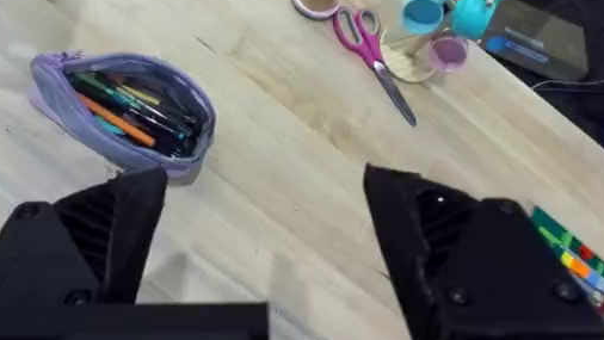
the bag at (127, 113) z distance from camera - 51 cm.
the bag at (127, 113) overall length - 21 cm.
